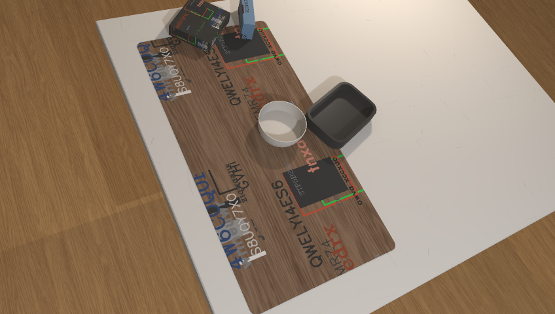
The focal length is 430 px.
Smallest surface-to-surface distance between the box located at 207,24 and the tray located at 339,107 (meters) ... 0.246
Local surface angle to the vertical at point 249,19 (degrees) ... 90
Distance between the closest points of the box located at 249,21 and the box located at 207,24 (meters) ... 0.023
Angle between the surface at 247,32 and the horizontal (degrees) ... 90
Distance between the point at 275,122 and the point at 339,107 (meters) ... 0.152
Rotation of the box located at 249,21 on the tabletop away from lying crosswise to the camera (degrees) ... 84
